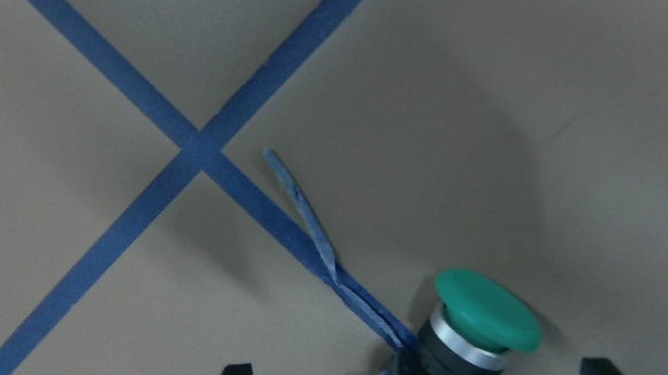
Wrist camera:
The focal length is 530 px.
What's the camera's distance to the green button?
173 mm

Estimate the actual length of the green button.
38 mm

